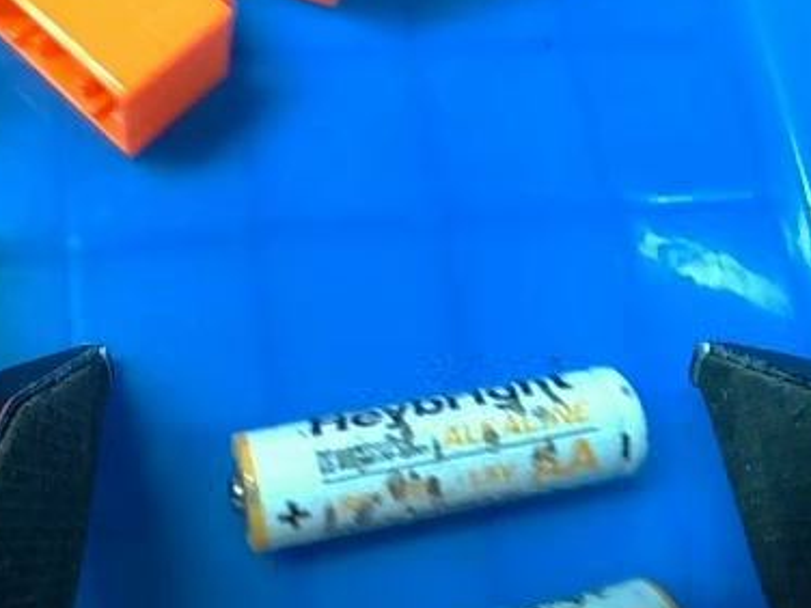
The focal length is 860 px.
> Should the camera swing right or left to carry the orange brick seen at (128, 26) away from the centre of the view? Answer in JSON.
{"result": "right"}
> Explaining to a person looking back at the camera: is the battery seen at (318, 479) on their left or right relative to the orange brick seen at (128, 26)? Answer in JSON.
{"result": "left"}
